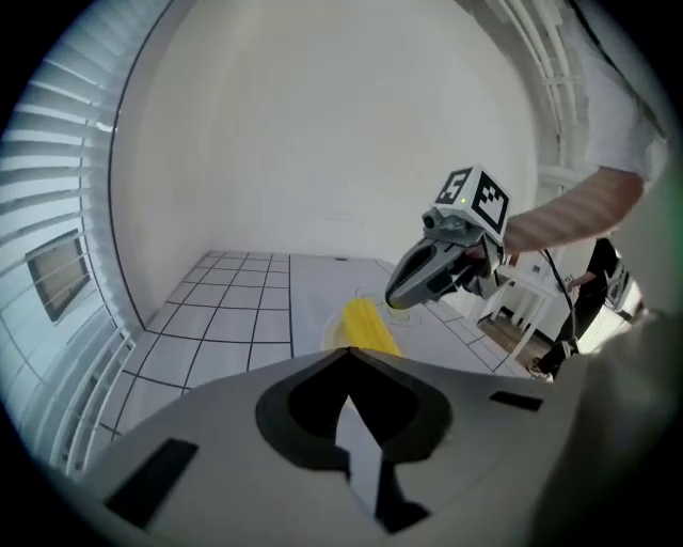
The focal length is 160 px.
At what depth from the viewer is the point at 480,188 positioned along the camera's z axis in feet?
0.398

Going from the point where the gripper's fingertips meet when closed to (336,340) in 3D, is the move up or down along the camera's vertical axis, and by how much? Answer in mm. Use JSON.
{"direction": "down", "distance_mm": 40}

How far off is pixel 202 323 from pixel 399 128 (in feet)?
2.262

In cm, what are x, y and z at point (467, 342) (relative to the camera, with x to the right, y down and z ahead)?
(23.7, 13.4, 24.8)

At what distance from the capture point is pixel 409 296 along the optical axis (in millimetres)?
156

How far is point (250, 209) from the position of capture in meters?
0.385

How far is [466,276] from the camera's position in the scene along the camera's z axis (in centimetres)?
16.9

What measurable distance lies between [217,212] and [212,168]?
4.59 inches

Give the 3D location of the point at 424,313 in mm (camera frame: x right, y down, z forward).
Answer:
(172, 89, 319)

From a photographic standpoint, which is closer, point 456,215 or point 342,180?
point 456,215

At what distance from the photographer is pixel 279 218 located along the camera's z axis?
0.421 meters

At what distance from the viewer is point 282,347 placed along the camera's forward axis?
0.185 metres

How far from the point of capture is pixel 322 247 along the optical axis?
49.9 cm

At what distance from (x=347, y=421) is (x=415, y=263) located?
213mm

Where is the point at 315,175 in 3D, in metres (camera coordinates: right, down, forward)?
(-0.078, -0.265, 0.401)

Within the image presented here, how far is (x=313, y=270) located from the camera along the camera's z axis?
0.403 meters

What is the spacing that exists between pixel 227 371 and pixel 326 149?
20.08 inches

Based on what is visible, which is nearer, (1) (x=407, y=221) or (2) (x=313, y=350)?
(2) (x=313, y=350)

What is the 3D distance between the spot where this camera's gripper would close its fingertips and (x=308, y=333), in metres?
0.128

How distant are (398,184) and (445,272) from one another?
457mm

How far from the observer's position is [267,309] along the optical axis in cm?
24.3

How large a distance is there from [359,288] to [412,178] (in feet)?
1.421

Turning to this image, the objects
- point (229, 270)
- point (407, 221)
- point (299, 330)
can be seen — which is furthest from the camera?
point (407, 221)

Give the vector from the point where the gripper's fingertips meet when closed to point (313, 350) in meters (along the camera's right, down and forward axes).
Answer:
(-0.047, 0.048, 0.083)

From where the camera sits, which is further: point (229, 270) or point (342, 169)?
point (342, 169)

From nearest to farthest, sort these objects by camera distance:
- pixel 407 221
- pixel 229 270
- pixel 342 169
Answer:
1. pixel 229 270
2. pixel 342 169
3. pixel 407 221

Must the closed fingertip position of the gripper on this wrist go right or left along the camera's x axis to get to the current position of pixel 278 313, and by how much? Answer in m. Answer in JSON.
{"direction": "left", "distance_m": 0.112}
